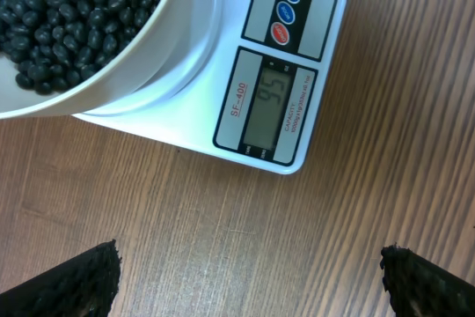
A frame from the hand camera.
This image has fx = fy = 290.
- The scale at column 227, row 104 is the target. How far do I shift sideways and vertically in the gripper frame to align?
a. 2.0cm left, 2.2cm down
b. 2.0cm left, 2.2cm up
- b. 2.0cm left, 2.2cm up
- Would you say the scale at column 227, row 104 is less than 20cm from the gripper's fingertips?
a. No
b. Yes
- b. Yes
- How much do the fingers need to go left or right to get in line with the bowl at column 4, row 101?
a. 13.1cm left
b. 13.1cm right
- a. 13.1cm left
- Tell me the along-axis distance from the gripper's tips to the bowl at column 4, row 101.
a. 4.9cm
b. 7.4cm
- b. 7.4cm
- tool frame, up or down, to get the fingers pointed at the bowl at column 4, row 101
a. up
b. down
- a. up
